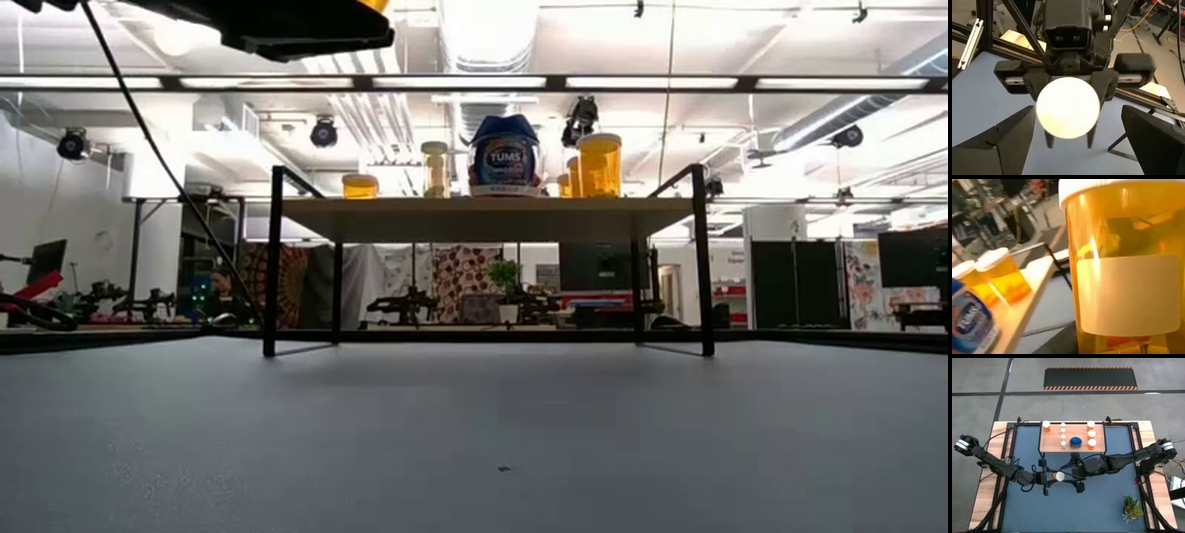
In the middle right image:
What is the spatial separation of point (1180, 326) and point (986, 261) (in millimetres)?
298

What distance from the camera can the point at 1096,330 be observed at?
0.07 m

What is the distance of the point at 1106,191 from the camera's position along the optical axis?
0.06 metres

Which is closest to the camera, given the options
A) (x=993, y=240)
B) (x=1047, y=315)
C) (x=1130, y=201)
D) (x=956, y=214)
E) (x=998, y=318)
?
(x=1130, y=201)

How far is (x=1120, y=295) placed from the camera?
0.06 m

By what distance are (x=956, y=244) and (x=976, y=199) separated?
83.4 cm

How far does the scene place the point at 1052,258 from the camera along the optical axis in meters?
0.41

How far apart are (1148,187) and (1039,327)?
0.51 metres

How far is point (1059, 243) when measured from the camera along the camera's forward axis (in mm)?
3515

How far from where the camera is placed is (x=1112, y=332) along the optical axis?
0.06 metres

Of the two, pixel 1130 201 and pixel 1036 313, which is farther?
pixel 1036 313

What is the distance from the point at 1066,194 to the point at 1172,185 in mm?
29

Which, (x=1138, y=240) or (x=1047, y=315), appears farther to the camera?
(x=1047, y=315)

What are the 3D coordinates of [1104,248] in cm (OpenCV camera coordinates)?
(1.0, -0.5, 6.4)

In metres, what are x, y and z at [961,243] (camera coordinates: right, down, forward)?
(-1.744, -0.376, 4.283)

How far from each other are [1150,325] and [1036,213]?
4.92 meters

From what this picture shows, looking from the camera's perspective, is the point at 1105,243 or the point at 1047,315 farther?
the point at 1047,315

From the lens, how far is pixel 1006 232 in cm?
437.8

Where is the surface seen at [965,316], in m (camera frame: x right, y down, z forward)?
(-0.100, 0.051, 0.249)

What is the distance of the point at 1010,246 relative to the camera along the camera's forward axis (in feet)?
13.61

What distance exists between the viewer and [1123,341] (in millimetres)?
64

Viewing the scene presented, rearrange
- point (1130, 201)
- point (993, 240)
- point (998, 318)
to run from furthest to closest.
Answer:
point (993, 240) → point (998, 318) → point (1130, 201)
